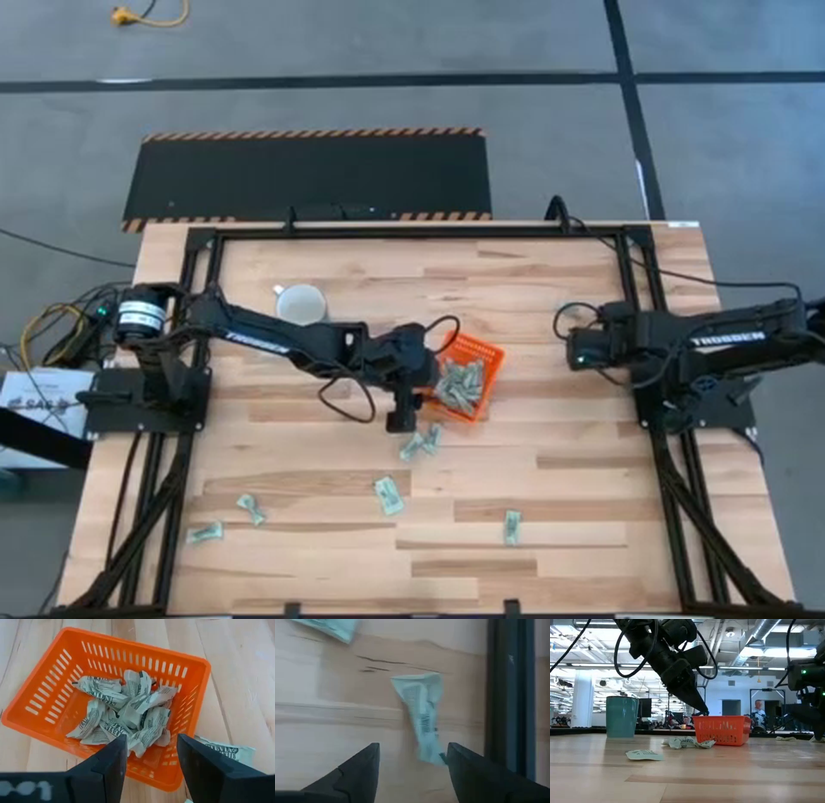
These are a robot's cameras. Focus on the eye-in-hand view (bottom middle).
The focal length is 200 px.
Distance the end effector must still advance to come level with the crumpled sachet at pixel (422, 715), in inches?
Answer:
0.4 inches
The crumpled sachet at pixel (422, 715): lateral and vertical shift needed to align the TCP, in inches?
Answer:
Right by 0.2 inches, then up by 0.6 inches
